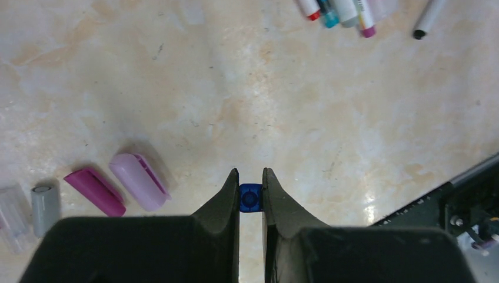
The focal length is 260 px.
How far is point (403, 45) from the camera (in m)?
0.225
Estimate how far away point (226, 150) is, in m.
0.194
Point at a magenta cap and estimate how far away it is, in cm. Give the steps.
Position in the image: (85, 180)
Edges: (75, 171), (124, 212)
Size in the image = sqrt((124 - 75)**2 + (212 - 171)**2) = 64 px
Real size ~ 4.0 cm
Distance = focal length * real size / size in the image = 260 * 4.0 / 64 = 16.2 cm
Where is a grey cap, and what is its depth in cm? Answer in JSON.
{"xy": [46, 204], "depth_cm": 15.3}
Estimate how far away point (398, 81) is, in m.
0.234
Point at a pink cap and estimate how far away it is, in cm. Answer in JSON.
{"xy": [368, 32], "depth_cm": 19.9}
